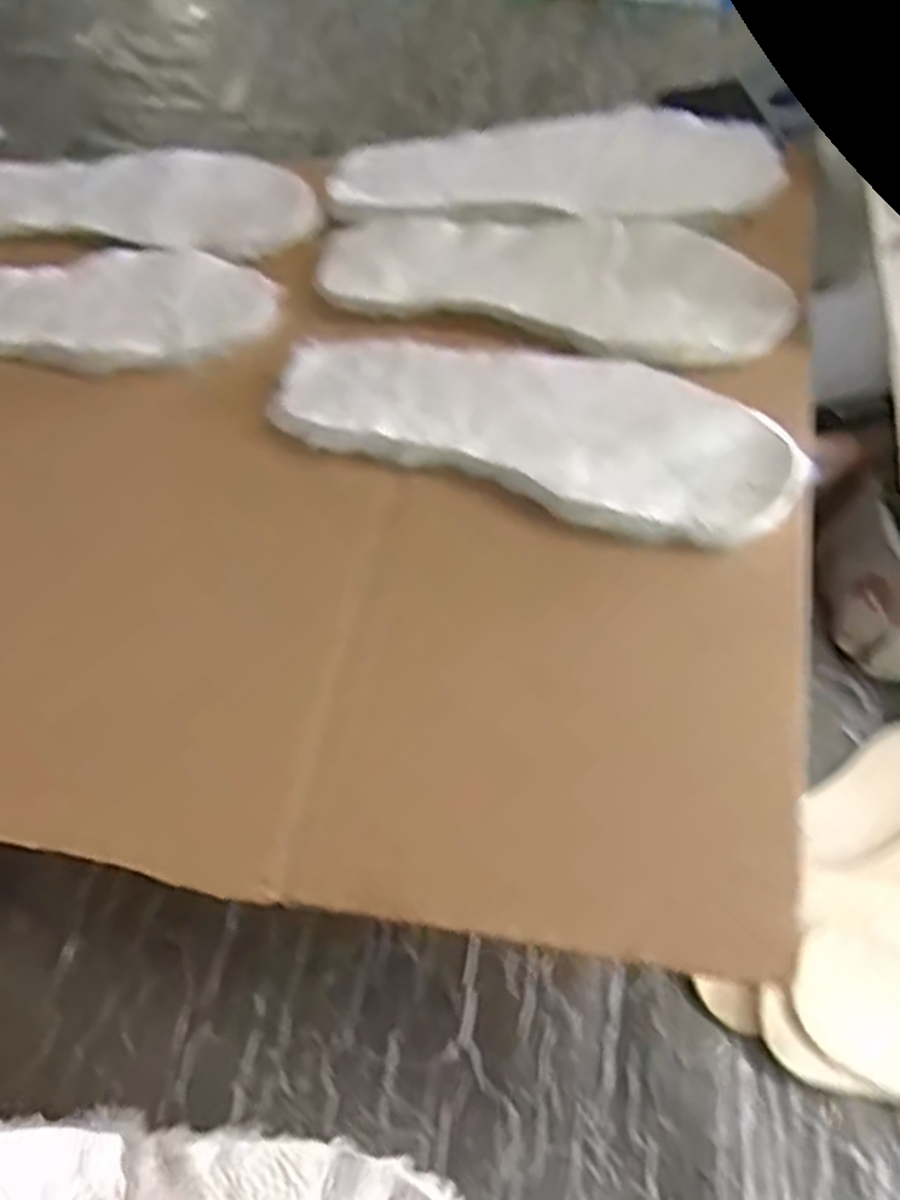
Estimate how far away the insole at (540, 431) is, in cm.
48.4
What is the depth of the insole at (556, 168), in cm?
57.2
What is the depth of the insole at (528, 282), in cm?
53.2
